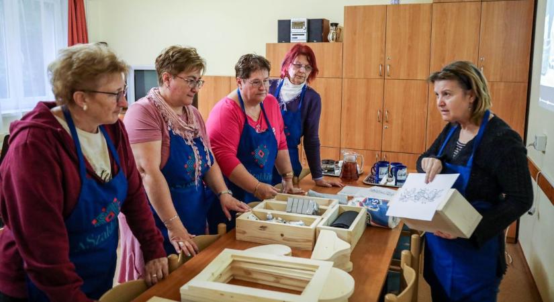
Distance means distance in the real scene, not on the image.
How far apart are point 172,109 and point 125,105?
1.89 feet

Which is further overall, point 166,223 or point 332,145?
point 332,145

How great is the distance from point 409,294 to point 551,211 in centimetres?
181

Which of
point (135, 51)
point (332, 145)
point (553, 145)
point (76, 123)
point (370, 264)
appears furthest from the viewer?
point (135, 51)

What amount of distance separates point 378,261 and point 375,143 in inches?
130

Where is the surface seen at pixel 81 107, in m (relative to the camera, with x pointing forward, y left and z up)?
(1.34, 0.56, 0.12)

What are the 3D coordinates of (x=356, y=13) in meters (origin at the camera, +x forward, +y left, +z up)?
(4.71, -0.80, 1.40)

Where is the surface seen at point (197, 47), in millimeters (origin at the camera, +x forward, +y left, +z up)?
(6027, 1027, 1345)

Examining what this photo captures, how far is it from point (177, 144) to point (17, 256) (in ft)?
2.59

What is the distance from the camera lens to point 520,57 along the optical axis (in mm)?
4250

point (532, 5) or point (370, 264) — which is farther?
point (532, 5)

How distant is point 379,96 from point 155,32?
3.20m

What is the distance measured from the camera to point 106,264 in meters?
1.51

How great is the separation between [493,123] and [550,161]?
1.34 meters

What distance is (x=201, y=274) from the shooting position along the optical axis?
1393mm

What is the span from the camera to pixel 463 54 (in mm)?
4430

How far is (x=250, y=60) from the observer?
2295 mm

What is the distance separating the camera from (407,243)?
114 inches

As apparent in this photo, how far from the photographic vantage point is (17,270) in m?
1.34

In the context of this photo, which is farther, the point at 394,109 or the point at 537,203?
the point at 394,109

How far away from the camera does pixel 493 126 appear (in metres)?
1.74

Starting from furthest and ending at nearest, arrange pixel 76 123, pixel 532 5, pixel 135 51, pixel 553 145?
pixel 135 51 → pixel 532 5 → pixel 553 145 → pixel 76 123

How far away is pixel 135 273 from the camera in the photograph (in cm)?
201
